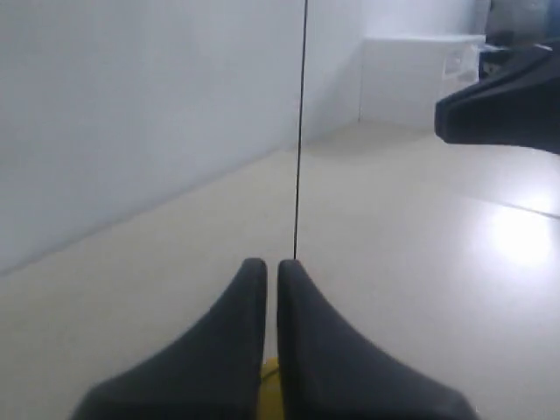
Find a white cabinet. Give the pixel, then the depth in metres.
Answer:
[411,79], 1.121 metres

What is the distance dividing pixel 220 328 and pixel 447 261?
0.563 m

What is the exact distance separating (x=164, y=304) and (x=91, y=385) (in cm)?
12.3

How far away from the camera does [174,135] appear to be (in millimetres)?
735

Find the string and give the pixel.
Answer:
(300, 131)

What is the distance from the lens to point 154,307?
51.1 cm

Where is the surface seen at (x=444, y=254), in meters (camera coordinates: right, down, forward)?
(0.229, 0.088, 0.599)

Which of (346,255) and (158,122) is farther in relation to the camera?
(158,122)

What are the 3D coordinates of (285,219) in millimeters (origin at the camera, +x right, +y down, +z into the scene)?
(12, 47, 702)

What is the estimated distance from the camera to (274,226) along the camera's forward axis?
2.237 ft

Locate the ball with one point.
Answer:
[269, 389]

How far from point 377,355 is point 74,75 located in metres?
0.595

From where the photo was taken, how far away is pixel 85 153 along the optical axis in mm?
619

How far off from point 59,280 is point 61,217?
0.321 feet

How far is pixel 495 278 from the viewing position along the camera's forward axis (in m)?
0.547

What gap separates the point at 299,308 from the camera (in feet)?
0.288

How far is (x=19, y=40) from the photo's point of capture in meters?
0.498

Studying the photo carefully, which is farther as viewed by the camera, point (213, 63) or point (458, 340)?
point (213, 63)

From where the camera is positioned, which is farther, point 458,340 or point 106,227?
point 106,227

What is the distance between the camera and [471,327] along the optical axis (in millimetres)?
471
